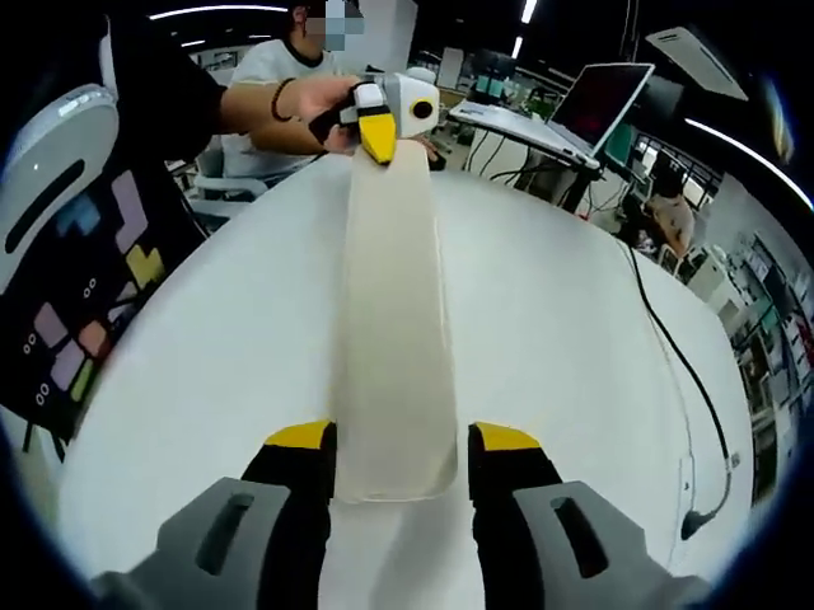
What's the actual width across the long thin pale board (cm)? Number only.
5.5
